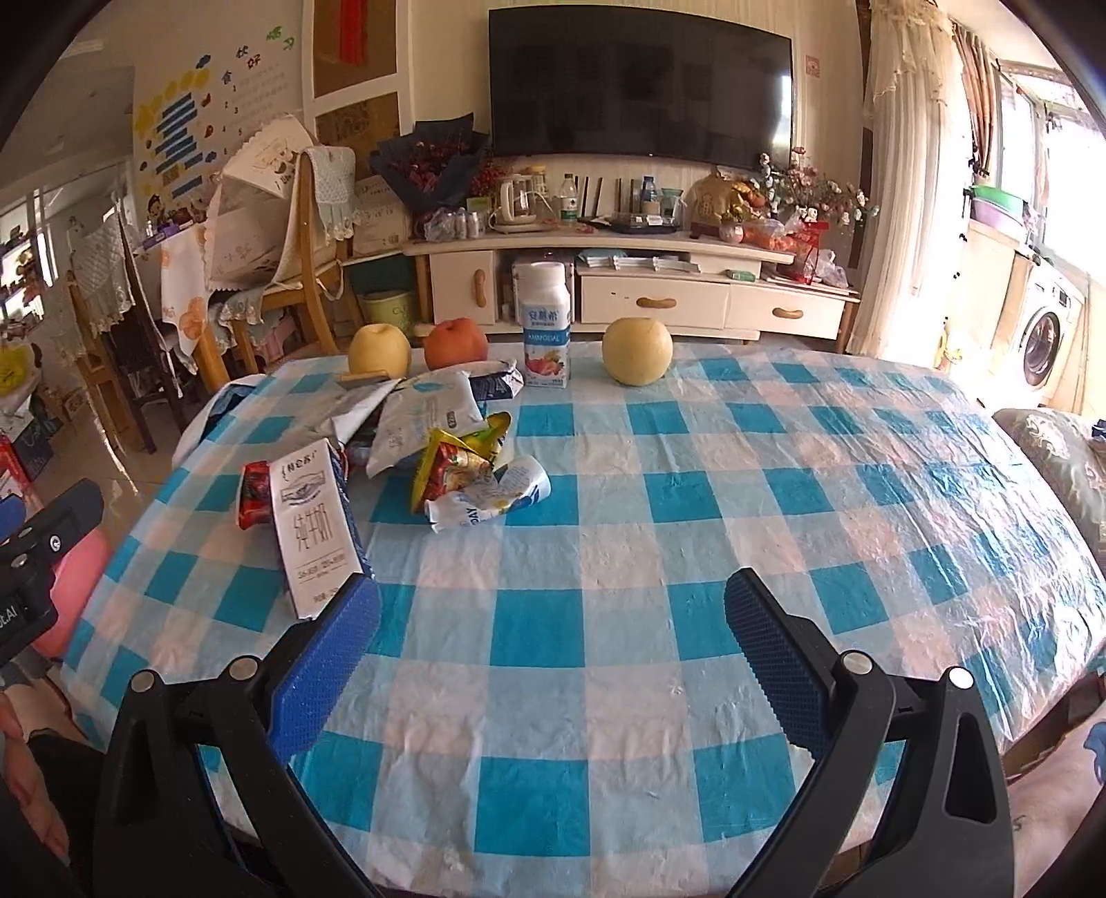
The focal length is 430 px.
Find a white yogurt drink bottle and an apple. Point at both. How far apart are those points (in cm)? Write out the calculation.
White yogurt drink bottle: pixel (539, 282), depth ≈ 41.1 cm
Apple: pixel (378, 347), depth ≈ 45.2 cm
Offset in the image plane ≈ 19.6 cm
Depth offset = 45.2 - 41.1 = 4.1 cm
Straight-line distance = √(offset in the image plane² + depth offset²) = √(19.6² + 4.1²) = 20.0 cm
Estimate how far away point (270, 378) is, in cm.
54.1
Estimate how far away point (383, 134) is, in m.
1.295
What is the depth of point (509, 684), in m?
0.215
